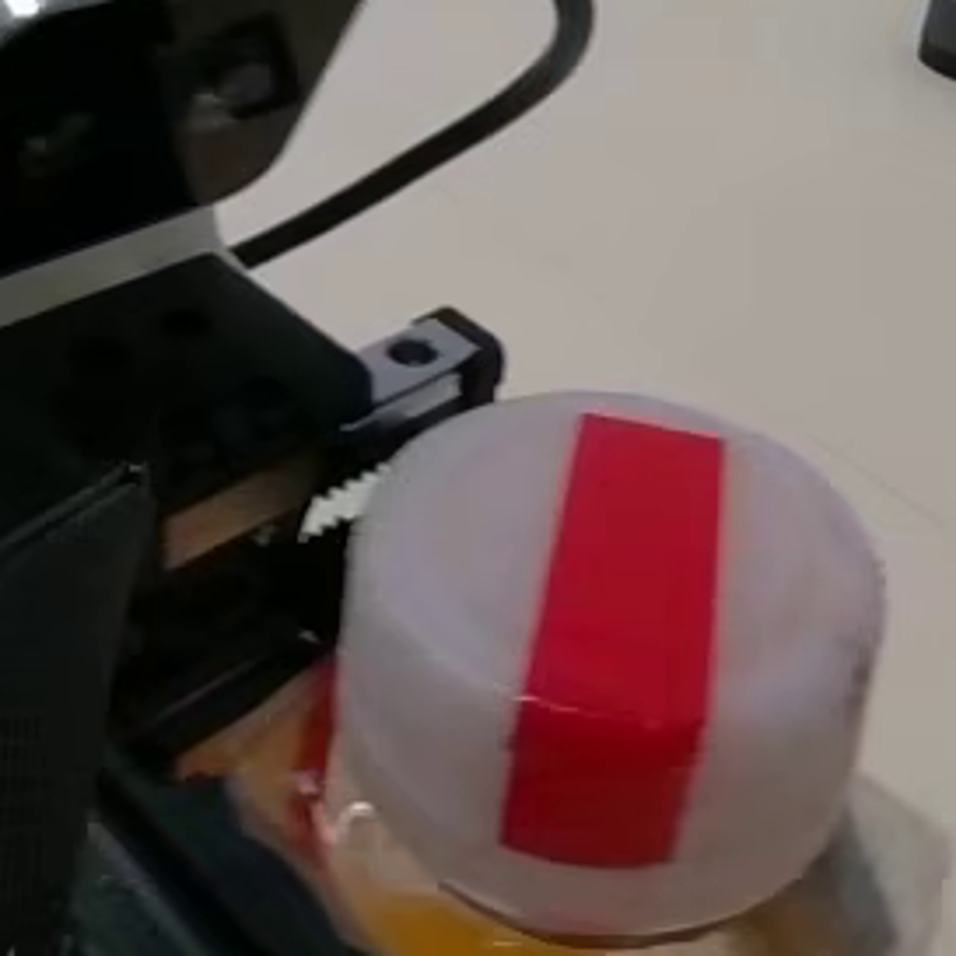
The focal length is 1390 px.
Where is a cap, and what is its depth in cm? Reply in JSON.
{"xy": [614, 600], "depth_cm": 8.9}
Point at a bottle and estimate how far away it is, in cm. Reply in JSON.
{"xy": [583, 810], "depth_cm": 8.6}
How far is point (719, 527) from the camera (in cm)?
9.6
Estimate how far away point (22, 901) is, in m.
0.08
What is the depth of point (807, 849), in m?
0.10
